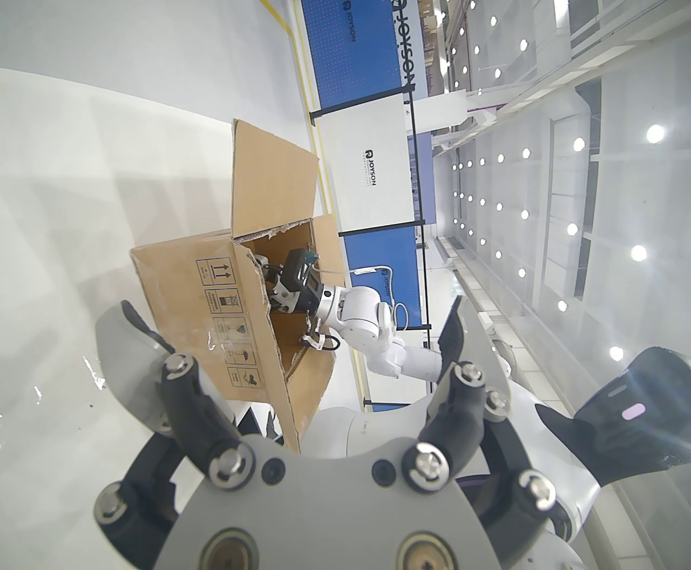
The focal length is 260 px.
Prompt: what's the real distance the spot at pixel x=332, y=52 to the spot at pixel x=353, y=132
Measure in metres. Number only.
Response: 0.8

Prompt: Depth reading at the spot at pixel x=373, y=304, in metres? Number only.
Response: 0.5

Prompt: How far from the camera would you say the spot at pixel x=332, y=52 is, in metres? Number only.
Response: 2.6

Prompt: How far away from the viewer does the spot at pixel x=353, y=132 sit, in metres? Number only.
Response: 2.9

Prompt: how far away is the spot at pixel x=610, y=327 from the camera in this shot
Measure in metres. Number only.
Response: 3.9

